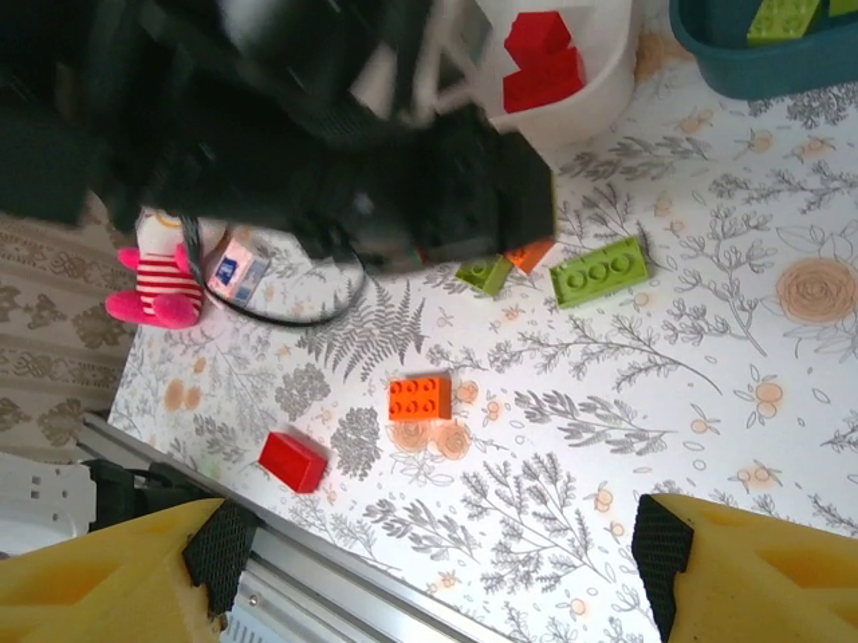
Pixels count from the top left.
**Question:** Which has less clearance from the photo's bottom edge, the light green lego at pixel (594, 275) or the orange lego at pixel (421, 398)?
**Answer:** the orange lego

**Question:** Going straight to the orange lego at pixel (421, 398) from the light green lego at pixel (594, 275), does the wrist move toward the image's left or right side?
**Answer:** left

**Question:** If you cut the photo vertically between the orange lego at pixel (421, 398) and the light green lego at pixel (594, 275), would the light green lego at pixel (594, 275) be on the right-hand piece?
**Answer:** yes

